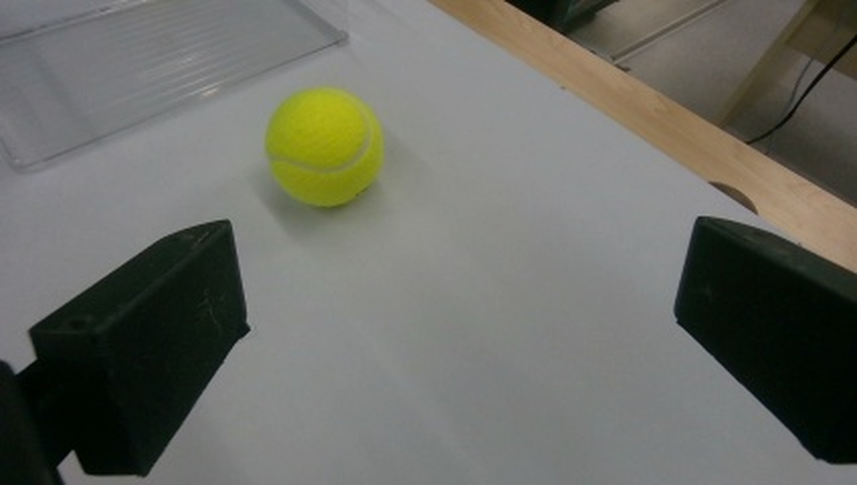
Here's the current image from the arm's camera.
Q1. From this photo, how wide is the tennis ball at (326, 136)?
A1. 6.3 cm

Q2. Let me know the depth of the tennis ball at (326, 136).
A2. 22.7 cm

